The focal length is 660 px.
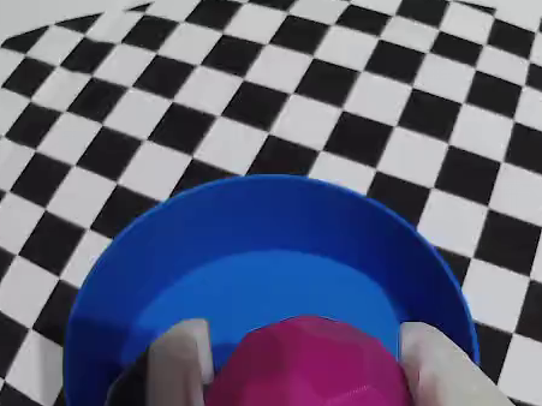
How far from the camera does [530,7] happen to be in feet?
0.886

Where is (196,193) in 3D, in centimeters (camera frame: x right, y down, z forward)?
(-2.0, -0.3, 17.7)

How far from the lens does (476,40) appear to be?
258 millimetres

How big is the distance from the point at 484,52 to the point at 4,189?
0.199 m

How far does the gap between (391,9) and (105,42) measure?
0.124 meters

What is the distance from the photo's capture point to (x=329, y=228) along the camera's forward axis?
0.631ft

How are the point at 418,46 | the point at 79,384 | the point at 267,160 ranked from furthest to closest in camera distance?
the point at 418,46, the point at 267,160, the point at 79,384

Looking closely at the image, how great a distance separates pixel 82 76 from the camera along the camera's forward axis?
10.19 inches

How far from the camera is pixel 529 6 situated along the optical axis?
271 millimetres

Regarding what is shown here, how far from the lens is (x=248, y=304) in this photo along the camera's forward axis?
202mm

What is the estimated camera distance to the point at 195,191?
17.6 cm

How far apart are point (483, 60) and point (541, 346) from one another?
0.397 ft

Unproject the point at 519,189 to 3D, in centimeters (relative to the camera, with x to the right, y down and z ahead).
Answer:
(8.6, -0.5, 21.6)

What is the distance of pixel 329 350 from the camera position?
0.107 meters

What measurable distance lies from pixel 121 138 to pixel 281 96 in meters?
0.062

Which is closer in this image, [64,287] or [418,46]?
[64,287]

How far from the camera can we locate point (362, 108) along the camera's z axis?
0.786 feet

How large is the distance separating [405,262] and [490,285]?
4.0 cm

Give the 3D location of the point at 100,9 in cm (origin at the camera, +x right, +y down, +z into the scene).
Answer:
(-8.1, -9.0, 28.3)

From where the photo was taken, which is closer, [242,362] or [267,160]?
[242,362]

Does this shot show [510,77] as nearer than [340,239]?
No

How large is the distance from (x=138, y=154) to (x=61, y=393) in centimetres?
9.1

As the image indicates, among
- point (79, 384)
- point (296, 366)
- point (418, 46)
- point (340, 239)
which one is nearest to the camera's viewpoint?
point (296, 366)
